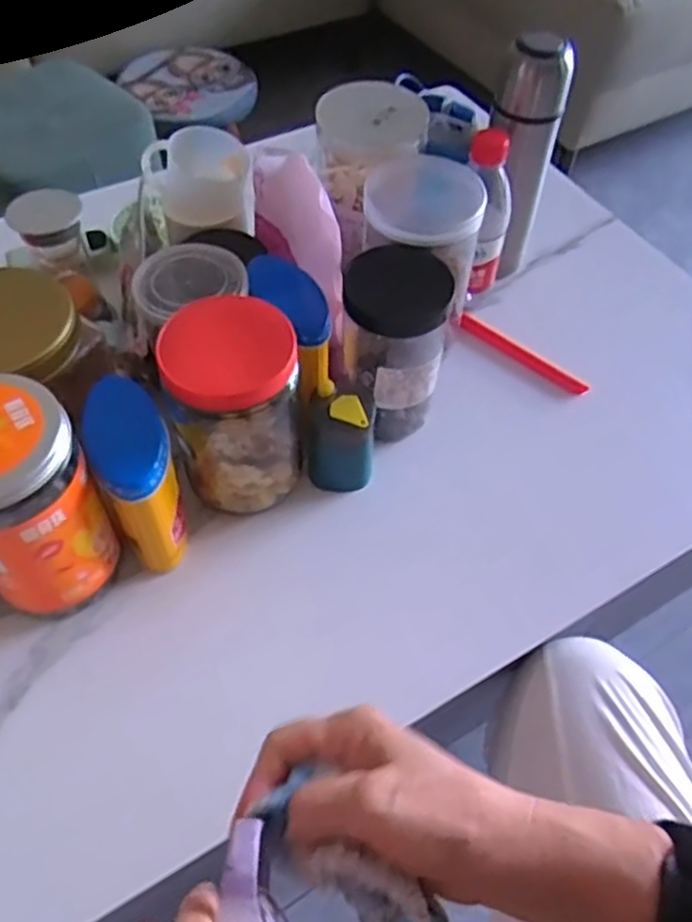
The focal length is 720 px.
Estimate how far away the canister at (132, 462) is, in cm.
53.1
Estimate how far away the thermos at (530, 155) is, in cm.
69.6
